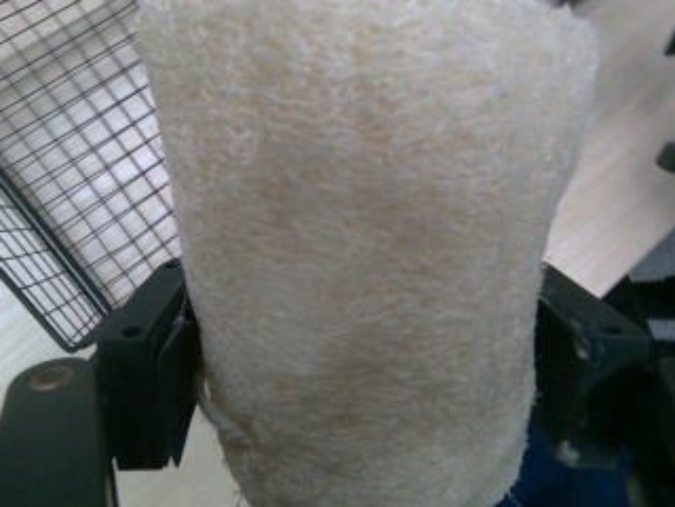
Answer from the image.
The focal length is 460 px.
depth at the spot at pixel 648,222 (centimetres): 36
range to the spot at pixel 81,307 (centimetres): 24
the spot at pixel 591,167 distance from viewpoint (centimetres): 34
depth at the spot at pixel 159,434 (centimetres): 7
measured depth of the spot at pixel 89,41 (centimetres): 23
the spot at pixel 150,402 z distance from camera (centimetres): 6
